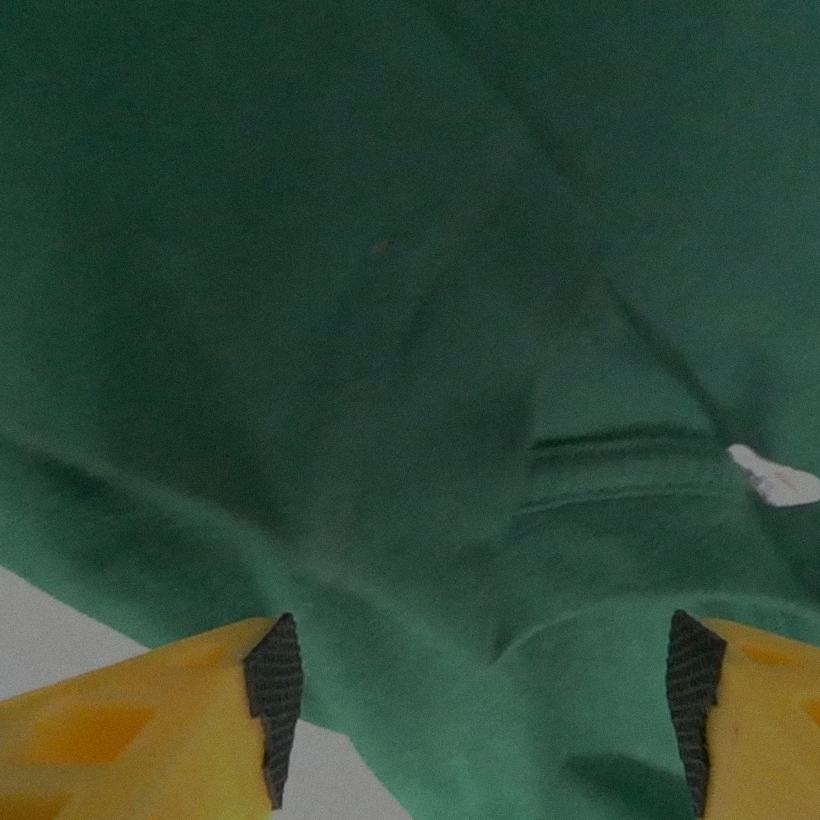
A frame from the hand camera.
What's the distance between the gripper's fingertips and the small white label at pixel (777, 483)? 0.093 meters.
